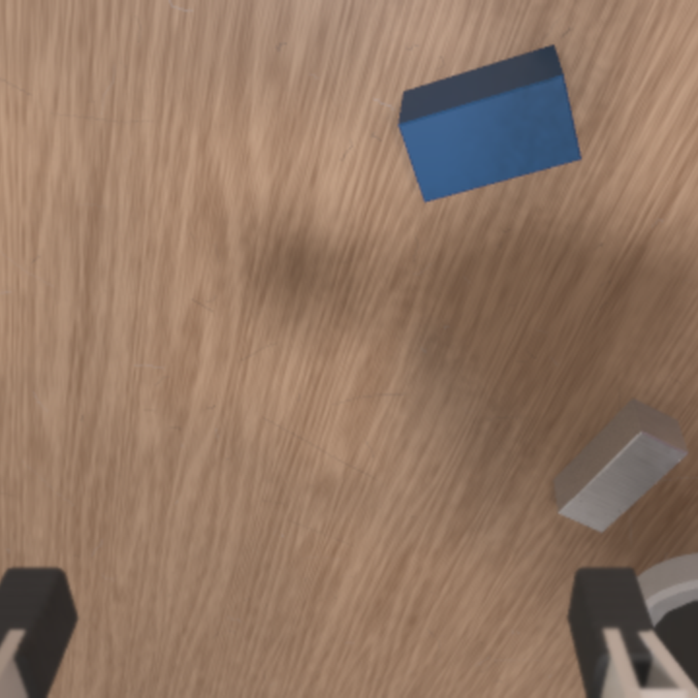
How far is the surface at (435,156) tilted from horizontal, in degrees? About 0 degrees
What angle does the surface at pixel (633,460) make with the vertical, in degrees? About 89 degrees
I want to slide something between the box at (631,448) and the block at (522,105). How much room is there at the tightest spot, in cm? About 13.9 centimetres
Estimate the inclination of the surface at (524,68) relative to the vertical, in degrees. About 0 degrees
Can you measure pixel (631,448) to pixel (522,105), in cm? About 17.3 centimetres
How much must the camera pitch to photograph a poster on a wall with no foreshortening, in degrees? About 53 degrees
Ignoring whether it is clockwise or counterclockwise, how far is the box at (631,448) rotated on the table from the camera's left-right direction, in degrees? About 64 degrees
